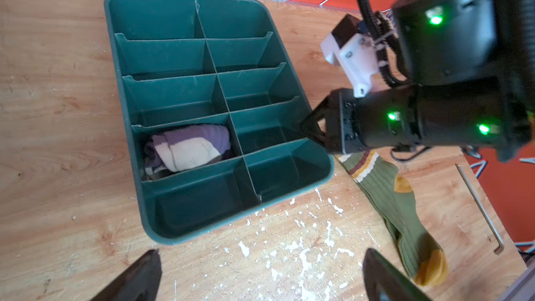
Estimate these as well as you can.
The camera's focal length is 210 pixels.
- Were the rolled purple sock at 190,149 swapped with the olive sock at 397,200, would the rolled purple sock at 190,149 move toward the right side of the frame?
- yes
- Suppose you tipped the photo onto its side so its top edge faced right. Which of the olive sock at 397,200 or the rolled purple sock at 190,149 would sit nearer the right edge?
- the rolled purple sock
- If the olive sock at 397,200 and the rolled purple sock at 190,149 were packed into a tray keeping their left-to-right order from the photo, which end would the rolled purple sock at 190,149 go in, right or left?
- left
- With one ping from a sonar on the camera, would it pick up the echo off the rolled purple sock at 190,149 after the one off the olive sock at 397,200?
- no
